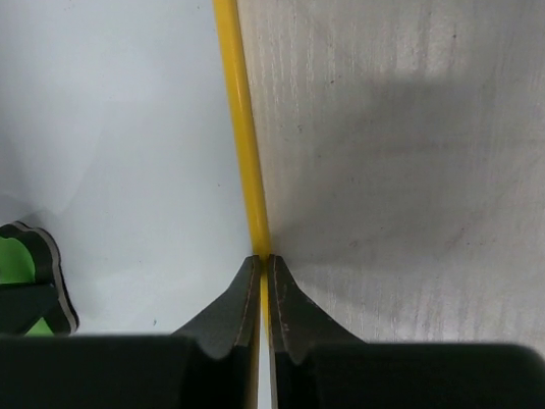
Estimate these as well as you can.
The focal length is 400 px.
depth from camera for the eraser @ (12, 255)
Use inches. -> About 8.1 in.
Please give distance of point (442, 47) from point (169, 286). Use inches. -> About 5.8 in.
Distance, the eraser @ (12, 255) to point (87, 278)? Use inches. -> About 1.5 in.
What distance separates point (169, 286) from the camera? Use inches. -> About 7.4 in.
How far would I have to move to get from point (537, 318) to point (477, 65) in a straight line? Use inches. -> About 2.9 in.
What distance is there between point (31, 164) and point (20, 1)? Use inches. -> About 3.0 in.
